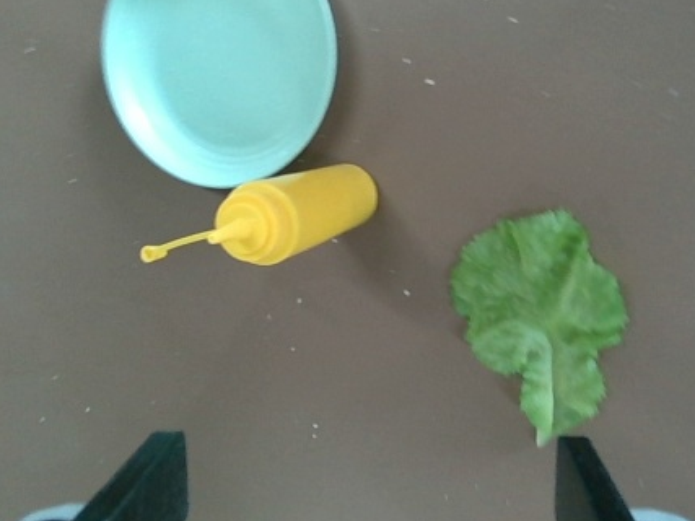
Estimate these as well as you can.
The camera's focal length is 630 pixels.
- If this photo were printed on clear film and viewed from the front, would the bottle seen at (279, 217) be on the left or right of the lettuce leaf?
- left
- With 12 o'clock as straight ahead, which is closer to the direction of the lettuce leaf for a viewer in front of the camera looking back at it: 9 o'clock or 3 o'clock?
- 9 o'clock
